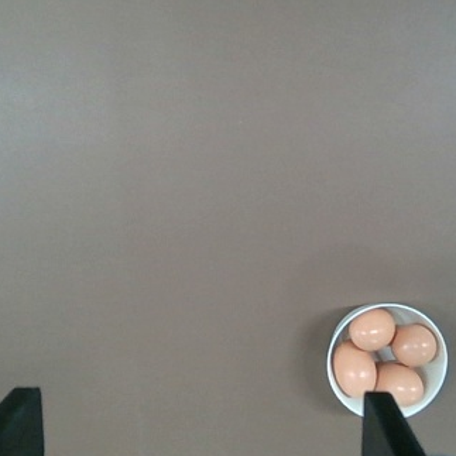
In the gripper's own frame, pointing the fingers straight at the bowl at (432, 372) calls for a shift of 7.9 in to the right and 5.9 in down.
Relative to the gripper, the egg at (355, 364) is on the right.
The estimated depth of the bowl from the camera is 21.2 in.
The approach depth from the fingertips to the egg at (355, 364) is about 13.8 in.
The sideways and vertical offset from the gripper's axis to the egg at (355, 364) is 4.8 in to the right and 5.4 in down.
